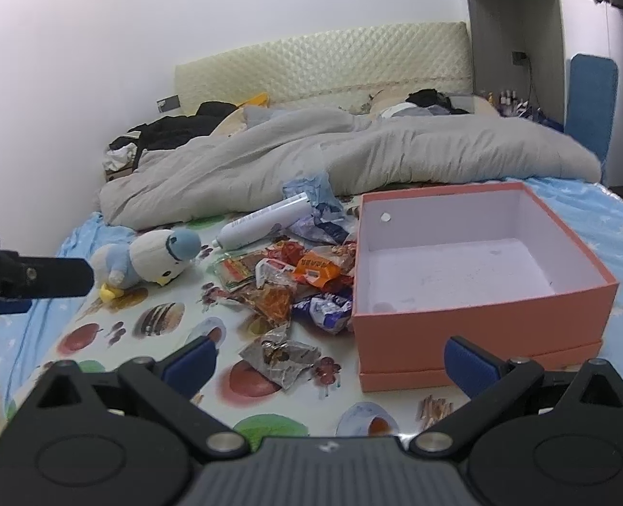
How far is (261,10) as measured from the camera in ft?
5.92

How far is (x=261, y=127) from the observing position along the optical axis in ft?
3.42

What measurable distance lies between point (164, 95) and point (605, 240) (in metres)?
2.47

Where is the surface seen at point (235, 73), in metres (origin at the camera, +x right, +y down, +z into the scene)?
(-0.471, -1.082, 1.934)

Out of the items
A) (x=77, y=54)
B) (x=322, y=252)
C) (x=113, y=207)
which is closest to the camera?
(x=322, y=252)

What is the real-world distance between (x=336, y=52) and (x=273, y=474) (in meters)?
2.18

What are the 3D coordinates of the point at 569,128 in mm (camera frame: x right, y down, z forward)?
(1407, -690, 1494)

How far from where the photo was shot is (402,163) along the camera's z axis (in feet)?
2.92

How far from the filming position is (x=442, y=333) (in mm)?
339

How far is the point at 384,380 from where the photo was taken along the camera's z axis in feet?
1.26

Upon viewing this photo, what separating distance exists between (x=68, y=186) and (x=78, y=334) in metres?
1.43

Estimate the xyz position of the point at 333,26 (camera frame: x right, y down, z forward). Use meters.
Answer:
(0.117, -1.364, 1.830)

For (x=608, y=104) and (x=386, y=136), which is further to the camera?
(x=608, y=104)

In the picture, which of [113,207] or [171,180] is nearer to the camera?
[171,180]

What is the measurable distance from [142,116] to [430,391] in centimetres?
251.5

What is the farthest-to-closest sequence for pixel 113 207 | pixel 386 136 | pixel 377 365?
pixel 113 207 > pixel 386 136 > pixel 377 365

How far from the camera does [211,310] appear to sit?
0.61m

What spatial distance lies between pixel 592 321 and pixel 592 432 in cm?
37.3

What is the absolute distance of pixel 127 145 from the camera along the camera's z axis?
1.90 m

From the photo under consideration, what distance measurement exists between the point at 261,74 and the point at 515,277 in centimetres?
190.4

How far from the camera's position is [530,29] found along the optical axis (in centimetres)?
153.2

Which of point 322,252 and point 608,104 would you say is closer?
point 322,252

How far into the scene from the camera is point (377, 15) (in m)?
1.77
